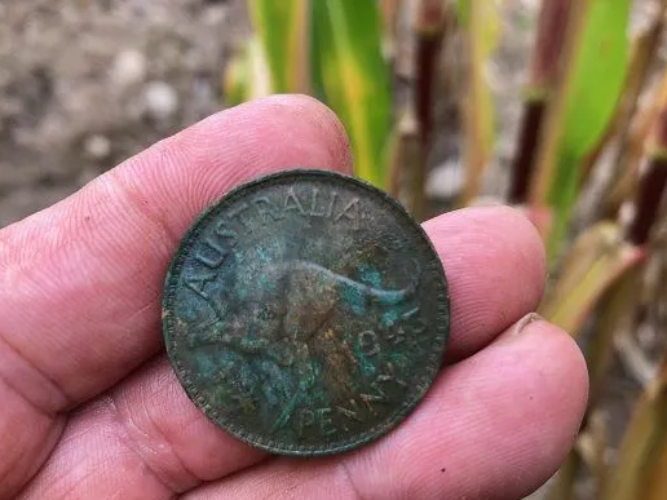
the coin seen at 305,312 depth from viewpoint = 5.6 in.
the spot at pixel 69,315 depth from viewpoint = 5.7 in.
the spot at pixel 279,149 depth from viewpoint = 5.7 in.
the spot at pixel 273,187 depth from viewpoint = 5.6 in.
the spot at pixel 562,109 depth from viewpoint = 6.7 in.
